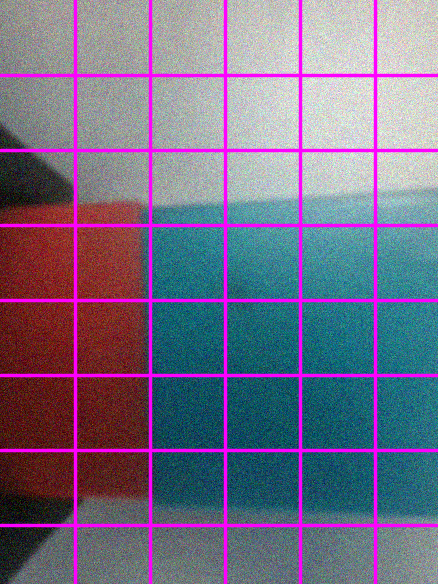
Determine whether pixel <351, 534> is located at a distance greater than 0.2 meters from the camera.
no
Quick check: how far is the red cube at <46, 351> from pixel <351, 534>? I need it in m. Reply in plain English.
The straight-line distance between the red cube at <46, 351> and pixel <351, 534> is 0.072 meters.
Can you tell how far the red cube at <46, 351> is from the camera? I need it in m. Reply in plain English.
The depth of the red cube at <46, 351> is 0.096 meters.
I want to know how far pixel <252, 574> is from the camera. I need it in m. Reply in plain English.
Measured from the camera, pixel <252, 574> is 0.138 meters away.
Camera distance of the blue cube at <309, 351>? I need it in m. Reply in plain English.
The distance between the lens and the blue cube at <309, 351> is 0.087 meters.
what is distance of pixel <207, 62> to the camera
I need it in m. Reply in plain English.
Looking through the camera, pixel <207, 62> is about 0.132 meters away.
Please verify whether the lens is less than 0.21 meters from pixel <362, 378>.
yes
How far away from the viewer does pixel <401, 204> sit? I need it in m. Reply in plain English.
The scene depth at pixel <401, 204> is 0.085 meters.
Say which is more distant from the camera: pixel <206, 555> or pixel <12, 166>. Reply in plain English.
Of pixel <206, 555> and pixel <12, 166>, the more distant from the viewpoint is pixel <206, 555>.
